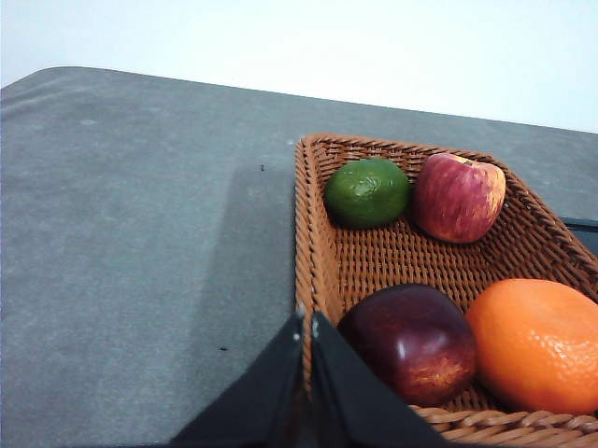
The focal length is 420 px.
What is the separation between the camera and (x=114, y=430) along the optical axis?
0.681ft

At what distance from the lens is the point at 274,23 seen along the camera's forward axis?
64.9 cm

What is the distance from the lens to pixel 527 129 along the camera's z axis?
72.8 centimetres

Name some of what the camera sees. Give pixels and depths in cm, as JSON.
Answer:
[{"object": "basket", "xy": [374, 262], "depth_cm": 33.2}, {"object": "apple", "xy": [458, 196], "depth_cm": 33.0}, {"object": "dark red fruit", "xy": [411, 343], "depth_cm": 19.2}, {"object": "orange", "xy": [537, 344], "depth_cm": 20.5}]

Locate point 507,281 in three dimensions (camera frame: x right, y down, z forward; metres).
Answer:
(0.113, 0.033, 0.245)

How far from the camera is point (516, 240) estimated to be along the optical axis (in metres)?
0.34

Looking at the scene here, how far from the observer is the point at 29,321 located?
25.4 cm

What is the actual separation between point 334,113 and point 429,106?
0.18m

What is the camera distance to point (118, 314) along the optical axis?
269 millimetres

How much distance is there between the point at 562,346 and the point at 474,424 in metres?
0.07

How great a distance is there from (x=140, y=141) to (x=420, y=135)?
15.16 inches

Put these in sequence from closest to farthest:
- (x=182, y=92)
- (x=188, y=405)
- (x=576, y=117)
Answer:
(x=188, y=405)
(x=182, y=92)
(x=576, y=117)

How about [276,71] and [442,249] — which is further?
[276,71]

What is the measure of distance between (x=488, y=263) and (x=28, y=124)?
501 millimetres

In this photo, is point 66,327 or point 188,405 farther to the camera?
point 66,327

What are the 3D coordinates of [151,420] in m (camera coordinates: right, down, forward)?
(-0.080, 0.099, 0.215)

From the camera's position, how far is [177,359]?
246mm

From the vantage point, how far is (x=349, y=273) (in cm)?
31.6
